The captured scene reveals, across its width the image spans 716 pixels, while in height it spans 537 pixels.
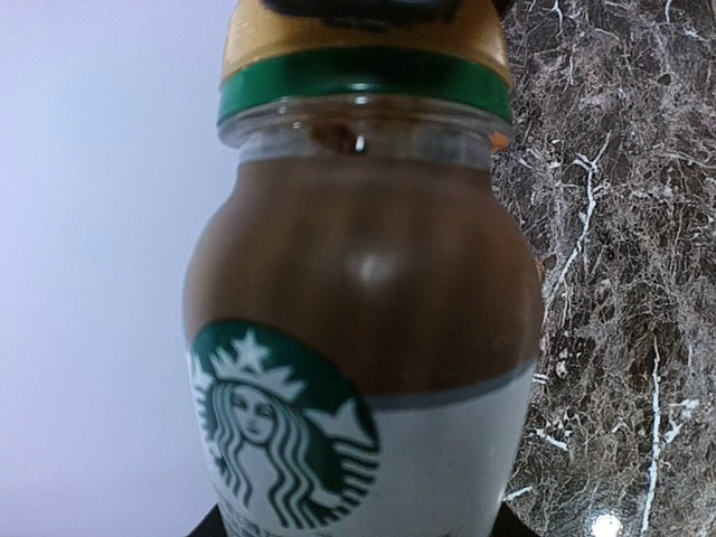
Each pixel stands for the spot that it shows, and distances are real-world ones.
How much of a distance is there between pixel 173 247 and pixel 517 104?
50.4 cm

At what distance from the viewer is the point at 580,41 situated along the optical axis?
0.369 metres

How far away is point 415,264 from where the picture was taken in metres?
0.049

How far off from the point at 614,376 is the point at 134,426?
1.986 ft

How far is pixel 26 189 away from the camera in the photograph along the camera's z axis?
369 mm

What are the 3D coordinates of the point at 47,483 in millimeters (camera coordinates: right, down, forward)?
(-453, 321, 389)

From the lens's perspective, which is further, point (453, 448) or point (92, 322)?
point (92, 322)

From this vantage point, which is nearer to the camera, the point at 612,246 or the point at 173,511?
the point at 612,246

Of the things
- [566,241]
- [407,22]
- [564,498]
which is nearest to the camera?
[407,22]

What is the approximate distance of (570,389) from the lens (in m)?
0.314

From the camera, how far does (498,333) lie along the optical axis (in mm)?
52

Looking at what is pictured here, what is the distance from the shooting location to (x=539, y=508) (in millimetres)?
295

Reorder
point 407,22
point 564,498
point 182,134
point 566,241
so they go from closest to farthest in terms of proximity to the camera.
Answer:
point 407,22, point 564,498, point 566,241, point 182,134

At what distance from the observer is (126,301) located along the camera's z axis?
18.30 inches

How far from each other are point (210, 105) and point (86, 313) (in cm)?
34.3

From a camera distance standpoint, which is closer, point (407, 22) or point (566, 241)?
point (407, 22)

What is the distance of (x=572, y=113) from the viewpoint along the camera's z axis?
14.60 inches

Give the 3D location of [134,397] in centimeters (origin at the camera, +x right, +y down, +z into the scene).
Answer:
(-30.9, 18.4, 47.6)

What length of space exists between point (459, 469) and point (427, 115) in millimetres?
53

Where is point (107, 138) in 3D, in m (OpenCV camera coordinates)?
(-0.326, -0.178, 0.428)

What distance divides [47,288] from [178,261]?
0.193 m

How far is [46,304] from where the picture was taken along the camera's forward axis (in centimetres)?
39.8

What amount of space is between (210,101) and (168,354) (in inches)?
14.70
